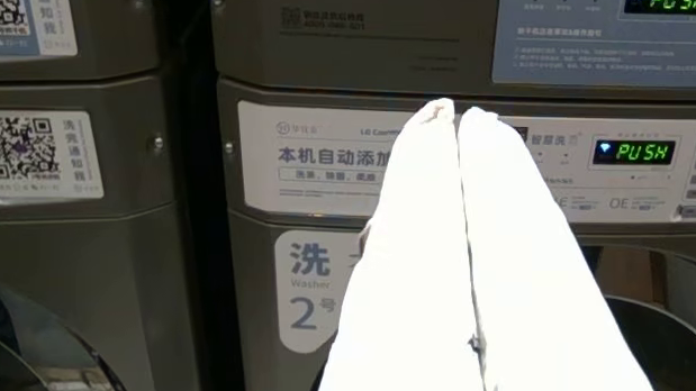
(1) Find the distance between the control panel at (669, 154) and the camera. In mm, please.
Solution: The camera is 619 mm from the control panel at (669, 154).
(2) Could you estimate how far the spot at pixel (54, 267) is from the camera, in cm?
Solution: It's roughly 71.0 cm from the lens.
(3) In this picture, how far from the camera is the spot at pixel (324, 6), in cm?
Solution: I'd say 56.5 cm.
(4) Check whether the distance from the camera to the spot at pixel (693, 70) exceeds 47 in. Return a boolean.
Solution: False
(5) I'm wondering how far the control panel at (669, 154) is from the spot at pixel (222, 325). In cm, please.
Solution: They're about 50.6 cm apart.
